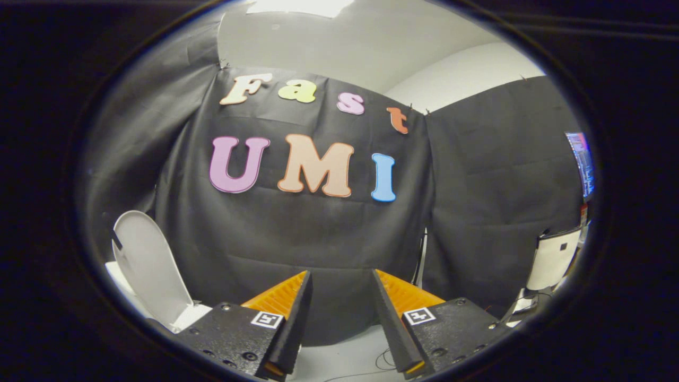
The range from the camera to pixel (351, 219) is 88 centimeters.
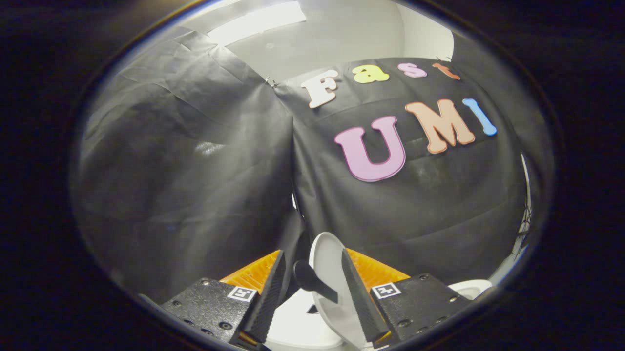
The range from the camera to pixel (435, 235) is 52 centimeters.
